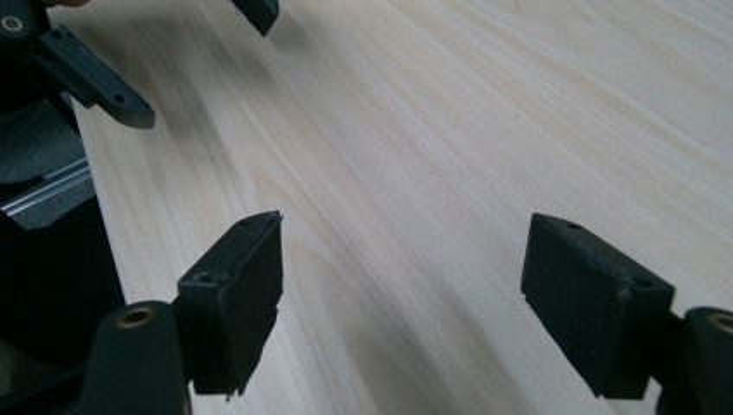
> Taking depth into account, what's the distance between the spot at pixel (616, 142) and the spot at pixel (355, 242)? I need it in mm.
They're about 118 millimetres apart.
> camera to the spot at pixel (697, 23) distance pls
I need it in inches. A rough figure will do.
About 7 inches from the camera.
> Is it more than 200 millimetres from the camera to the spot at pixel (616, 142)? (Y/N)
N.
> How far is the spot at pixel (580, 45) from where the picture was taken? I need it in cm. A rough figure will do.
Roughly 19 centimetres.
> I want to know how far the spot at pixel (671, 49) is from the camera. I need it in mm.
It's 180 millimetres away.
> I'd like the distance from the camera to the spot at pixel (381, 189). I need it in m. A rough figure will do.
I'd estimate 0.16 metres.
